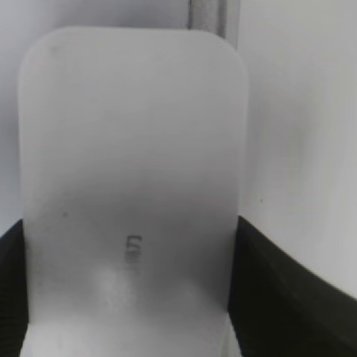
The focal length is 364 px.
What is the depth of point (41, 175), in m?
0.10
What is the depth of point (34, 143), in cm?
9.4
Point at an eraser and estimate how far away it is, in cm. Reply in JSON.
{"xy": [132, 170], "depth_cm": 9.5}
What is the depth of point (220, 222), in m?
0.10
